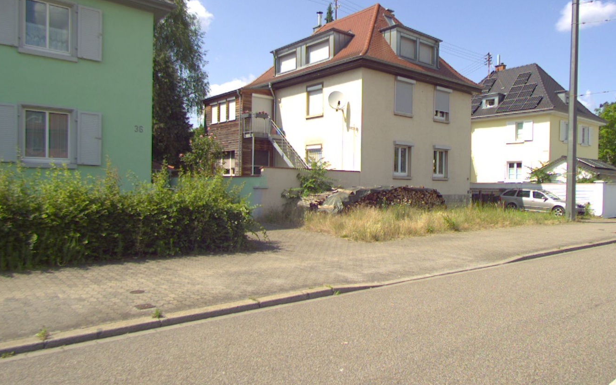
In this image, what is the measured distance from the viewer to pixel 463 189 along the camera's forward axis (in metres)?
26.0

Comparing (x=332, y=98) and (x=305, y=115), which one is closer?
(x=332, y=98)

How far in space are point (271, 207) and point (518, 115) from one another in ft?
82.0

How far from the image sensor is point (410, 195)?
1858 centimetres

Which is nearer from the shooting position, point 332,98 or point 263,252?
point 263,252

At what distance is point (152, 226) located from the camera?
928 cm

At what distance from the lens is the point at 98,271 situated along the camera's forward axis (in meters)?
7.49

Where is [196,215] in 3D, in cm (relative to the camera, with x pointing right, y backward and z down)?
(-237, -984, 48)

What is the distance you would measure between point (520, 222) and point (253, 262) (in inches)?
547

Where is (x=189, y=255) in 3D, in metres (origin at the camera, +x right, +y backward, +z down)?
(-2.38, -9.32, 1.21)

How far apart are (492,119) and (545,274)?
3058 cm

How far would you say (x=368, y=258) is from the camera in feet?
32.0

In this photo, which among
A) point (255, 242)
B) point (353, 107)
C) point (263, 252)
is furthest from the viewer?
point (353, 107)

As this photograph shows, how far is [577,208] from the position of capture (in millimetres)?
23500

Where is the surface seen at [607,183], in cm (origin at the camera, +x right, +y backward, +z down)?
(1641, -2482, -47)

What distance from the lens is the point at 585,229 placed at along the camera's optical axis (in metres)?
16.7

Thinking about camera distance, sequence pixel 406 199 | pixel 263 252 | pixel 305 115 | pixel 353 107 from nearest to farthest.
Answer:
1. pixel 263 252
2. pixel 406 199
3. pixel 353 107
4. pixel 305 115

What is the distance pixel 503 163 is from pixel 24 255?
35.4 m

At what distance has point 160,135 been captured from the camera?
1081 inches

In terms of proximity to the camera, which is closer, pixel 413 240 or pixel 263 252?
pixel 263 252

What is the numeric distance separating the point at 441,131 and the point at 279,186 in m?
10.9

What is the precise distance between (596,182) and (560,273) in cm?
2036

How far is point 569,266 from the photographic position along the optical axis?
917cm
